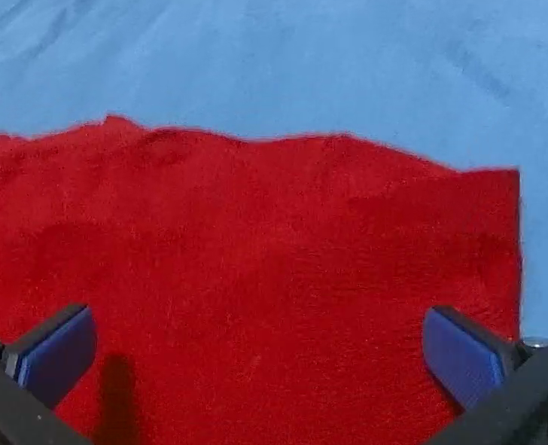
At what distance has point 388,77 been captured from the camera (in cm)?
28.6

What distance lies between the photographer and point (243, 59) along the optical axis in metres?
0.326

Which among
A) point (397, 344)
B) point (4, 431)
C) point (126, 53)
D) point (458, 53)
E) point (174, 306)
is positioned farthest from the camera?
point (126, 53)

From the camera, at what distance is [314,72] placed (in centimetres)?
30.0

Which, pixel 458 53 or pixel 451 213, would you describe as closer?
pixel 451 213

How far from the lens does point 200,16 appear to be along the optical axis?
40.9 centimetres

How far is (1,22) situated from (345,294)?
0.525 m

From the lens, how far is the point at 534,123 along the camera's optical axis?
0.232 m

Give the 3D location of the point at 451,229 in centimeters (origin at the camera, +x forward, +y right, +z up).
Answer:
(16.6, 5.4, -0.2)

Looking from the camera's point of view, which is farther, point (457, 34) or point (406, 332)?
point (457, 34)

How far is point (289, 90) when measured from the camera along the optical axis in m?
0.286

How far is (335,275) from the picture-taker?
17.1cm

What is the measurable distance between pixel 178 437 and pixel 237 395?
19 mm

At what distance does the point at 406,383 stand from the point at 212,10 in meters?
0.364

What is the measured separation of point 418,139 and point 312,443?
5.91 inches

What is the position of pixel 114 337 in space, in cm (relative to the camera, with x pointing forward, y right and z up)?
(15.7, -4.6, -3.4)

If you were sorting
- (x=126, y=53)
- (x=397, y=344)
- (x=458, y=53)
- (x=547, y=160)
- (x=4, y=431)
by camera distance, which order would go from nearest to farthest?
1. (x=4, y=431)
2. (x=397, y=344)
3. (x=547, y=160)
4. (x=458, y=53)
5. (x=126, y=53)

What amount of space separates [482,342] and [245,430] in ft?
0.193

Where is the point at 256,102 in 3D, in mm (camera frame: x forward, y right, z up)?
(280, -9, 60)

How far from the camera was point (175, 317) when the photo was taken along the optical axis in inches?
6.48

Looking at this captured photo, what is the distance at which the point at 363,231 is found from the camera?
0.177 metres

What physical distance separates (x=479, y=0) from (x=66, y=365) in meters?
0.380

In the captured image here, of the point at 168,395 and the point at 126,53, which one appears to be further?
the point at 126,53
